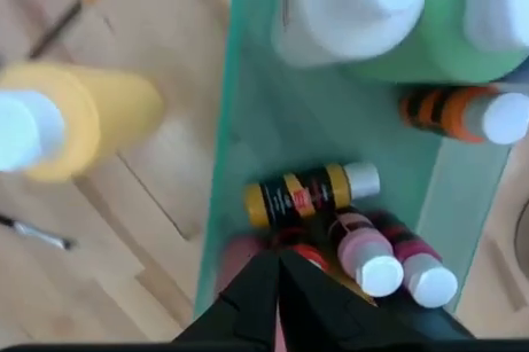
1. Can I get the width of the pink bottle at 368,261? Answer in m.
Somewhere near 0.032 meters.
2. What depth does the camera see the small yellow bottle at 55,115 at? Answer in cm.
Roughly 14.0 centimeters.
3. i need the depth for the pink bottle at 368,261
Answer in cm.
Close to 21.4 centimeters.
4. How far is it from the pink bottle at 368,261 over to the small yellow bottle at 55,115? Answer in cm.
It comes to 17.3 centimeters.
